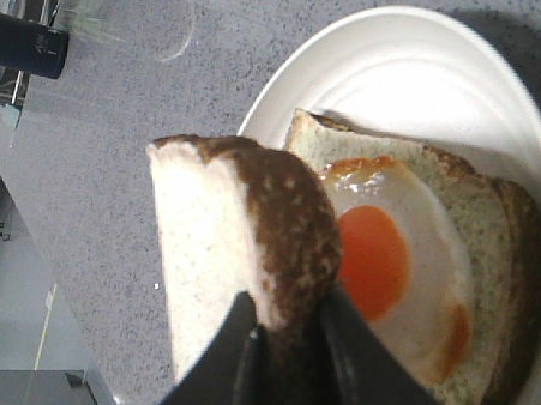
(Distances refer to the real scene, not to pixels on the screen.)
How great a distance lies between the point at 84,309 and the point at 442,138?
16.61 inches

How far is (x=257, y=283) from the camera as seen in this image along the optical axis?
102mm

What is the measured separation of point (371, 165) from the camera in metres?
0.211

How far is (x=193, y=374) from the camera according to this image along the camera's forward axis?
0.275 ft

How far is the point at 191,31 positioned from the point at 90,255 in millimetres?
238

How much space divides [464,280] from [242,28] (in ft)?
0.836

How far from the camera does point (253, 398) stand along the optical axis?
0.081 meters

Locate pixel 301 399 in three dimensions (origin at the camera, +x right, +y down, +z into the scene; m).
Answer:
(0.005, 0.032, 0.097)

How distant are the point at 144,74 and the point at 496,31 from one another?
374mm

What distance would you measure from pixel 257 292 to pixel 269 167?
23 mm

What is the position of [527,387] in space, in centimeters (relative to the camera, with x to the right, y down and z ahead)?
(7.0, 5.0, 16.4)

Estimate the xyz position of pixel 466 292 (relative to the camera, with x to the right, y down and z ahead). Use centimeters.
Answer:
(5.6, 2.6, 17.0)

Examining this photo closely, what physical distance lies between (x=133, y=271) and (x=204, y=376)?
0.391 metres

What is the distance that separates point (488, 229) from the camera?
168mm

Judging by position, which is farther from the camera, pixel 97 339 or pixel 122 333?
pixel 97 339

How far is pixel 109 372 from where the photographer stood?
18.30 inches

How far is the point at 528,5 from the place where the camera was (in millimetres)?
196

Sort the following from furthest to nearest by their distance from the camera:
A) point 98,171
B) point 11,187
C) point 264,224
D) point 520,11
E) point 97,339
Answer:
point 11,187
point 98,171
point 97,339
point 520,11
point 264,224

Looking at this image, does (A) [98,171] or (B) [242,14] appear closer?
(B) [242,14]

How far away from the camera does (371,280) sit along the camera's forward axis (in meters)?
0.195

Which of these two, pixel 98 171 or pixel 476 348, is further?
pixel 98 171

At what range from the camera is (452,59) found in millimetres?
201

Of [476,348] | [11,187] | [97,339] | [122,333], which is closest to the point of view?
[476,348]
